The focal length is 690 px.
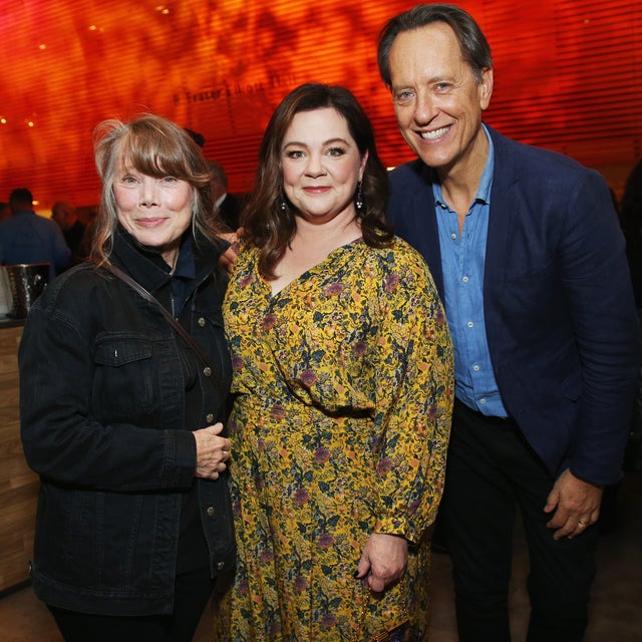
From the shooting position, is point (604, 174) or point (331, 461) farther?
point (604, 174)

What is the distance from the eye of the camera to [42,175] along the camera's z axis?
28.3ft

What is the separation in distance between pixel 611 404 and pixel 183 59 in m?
6.44

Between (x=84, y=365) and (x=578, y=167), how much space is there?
1263mm

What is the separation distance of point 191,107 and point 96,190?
173 centimetres

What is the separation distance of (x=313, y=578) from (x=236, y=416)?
47cm

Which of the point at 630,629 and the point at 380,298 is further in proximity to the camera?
the point at 630,629

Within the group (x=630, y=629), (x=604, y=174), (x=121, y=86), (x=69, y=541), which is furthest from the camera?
(x=121, y=86)

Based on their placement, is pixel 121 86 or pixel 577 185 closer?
pixel 577 185

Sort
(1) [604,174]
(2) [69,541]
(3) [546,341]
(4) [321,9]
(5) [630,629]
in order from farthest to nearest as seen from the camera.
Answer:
(4) [321,9] → (1) [604,174] → (5) [630,629] → (3) [546,341] → (2) [69,541]

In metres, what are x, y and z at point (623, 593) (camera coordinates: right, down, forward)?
(1.28, 1.15, 2.91)

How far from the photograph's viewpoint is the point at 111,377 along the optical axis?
1.51 metres

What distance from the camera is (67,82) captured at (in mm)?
8086

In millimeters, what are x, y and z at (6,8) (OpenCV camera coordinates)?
(-3800, -3775, 8281)

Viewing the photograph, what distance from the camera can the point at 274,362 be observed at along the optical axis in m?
1.76

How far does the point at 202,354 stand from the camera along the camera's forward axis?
165 centimetres

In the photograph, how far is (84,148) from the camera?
8.17 m

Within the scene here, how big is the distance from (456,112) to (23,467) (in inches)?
104

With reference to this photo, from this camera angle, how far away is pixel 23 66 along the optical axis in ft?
27.5

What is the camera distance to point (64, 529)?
1.54m

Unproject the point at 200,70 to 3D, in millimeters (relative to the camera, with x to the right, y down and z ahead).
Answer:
(-1233, -2553, 6992)

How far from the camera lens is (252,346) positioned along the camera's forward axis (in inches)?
69.3

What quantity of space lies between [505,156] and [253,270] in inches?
28.8
